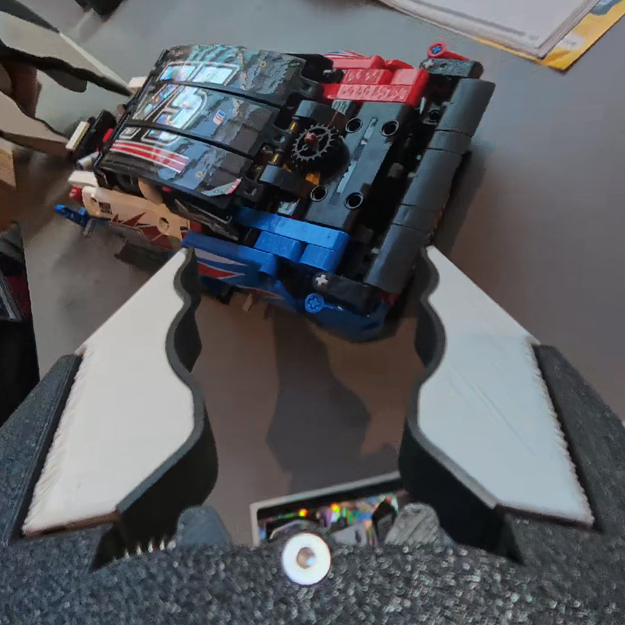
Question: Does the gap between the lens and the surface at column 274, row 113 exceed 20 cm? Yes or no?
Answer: No.

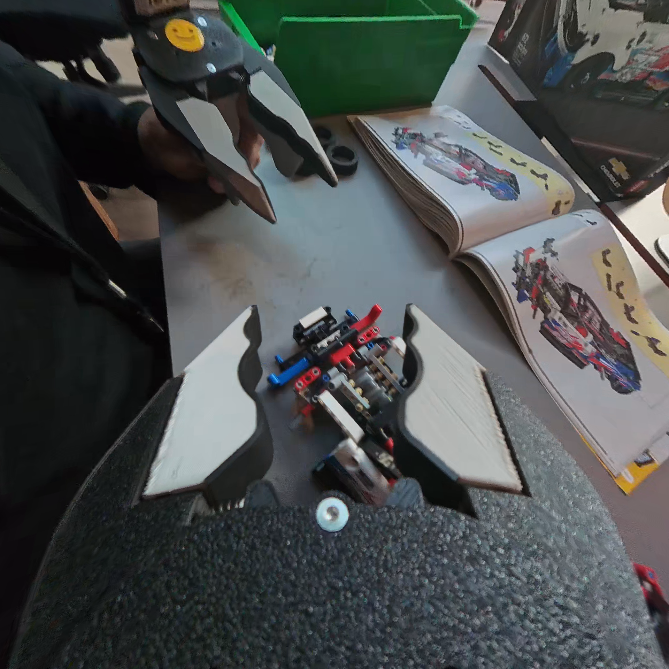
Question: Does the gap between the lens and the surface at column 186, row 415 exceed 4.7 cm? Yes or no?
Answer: Yes.

